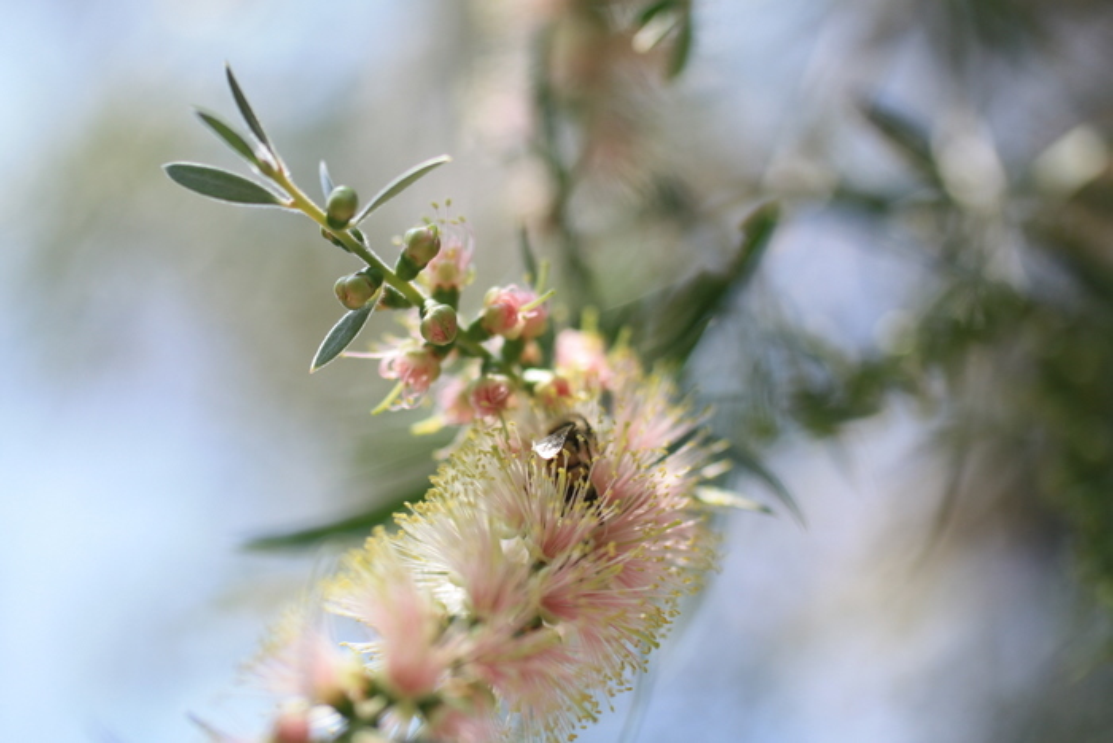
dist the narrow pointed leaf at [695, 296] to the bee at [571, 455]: 2.1 inches
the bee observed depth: 7.0 inches
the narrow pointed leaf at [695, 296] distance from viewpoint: 8.6 inches
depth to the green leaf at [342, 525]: 8.1 inches
